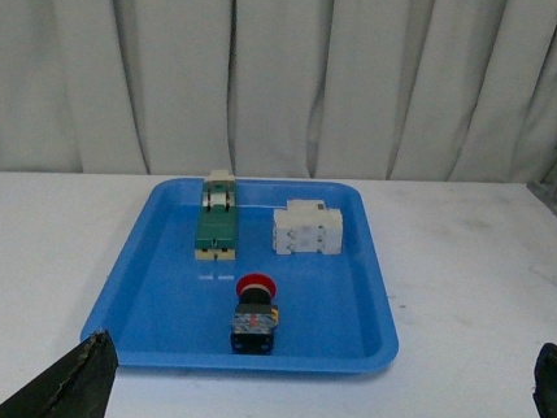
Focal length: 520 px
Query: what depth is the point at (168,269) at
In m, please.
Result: Approx. 0.56 metres.
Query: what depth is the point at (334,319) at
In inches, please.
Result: Approx. 19 inches.
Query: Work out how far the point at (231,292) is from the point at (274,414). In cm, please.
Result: Approx. 16 centimetres.
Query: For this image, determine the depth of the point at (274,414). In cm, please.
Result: Approx. 40 centimetres.
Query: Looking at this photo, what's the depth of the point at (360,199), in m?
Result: Approx. 0.65 metres.
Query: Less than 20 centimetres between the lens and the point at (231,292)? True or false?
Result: False.
